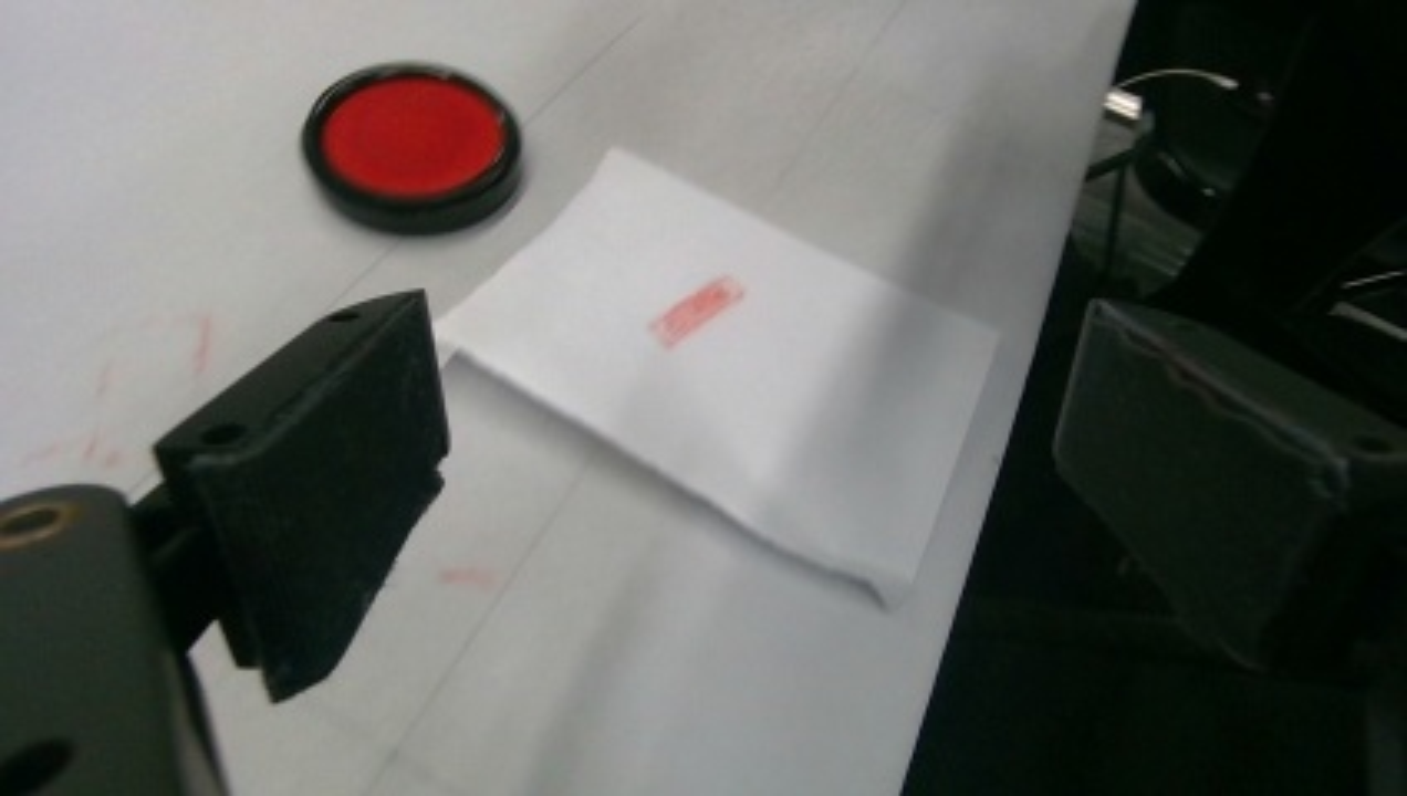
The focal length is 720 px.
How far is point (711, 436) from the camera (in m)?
0.211
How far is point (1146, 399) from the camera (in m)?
0.081
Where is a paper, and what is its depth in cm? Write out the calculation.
Pixel: (731, 399)
Edge pixels: (523, 251), (951, 471)
Span in pixels = √((951 - 523)² + (471 - 251)²) = 481 px
Physical span ≈ 15.2 cm
Depth = focal length × physical span / span in pixels = 720 × 15.2 / 481 = 22.8 cm
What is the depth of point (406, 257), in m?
0.227
